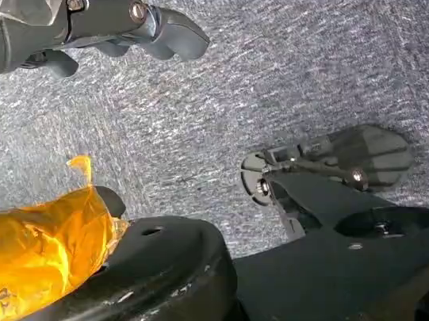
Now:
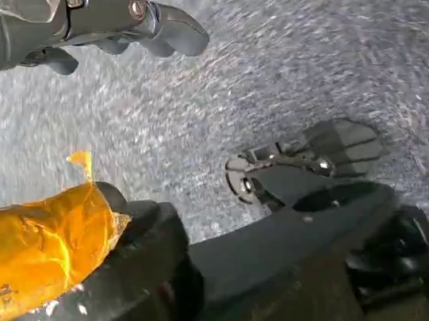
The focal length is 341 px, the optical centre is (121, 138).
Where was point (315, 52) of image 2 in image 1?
[348, 53]
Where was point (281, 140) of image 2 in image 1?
[303, 143]
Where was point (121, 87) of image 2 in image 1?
[138, 75]
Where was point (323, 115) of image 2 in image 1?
[351, 119]
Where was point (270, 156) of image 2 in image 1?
[291, 159]
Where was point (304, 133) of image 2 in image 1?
[328, 137]
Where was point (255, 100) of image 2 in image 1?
[279, 98]
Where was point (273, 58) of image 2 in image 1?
[303, 56]
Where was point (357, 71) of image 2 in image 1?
[393, 76]
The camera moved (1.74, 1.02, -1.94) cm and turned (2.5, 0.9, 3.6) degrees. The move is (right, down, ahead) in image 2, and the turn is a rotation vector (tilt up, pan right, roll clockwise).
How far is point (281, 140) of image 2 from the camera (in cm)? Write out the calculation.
Same point in image 1: (303, 143)
Lens distortion: small
With the camera's turn undone = (303, 143) rotated by (-2.5, -0.9, -3.6) degrees = (297, 147)
Shift in x = 297 - 281 = 16 px
Pixels from centre = 297 - 121 = 176 px
Depth = (focal length * move right - pixels from centre * move ahead) / shift = (341 * 1.74 - 176 * (-1.94)) / 16 = (593.34 - (-341.44)) / 16 = 934.78 / 16 = 58.4 cm
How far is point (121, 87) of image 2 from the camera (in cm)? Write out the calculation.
Same point in image 1: (138, 75)
Lens distortion: small
With the camera's turn undone = (138, 75) rotated by (-2.5, -0.9, -3.6) degrees = (129, 90)
Shift in x = 129 - 121 = 8 px, too small to triangulate
Depth ~ 80.6 cm
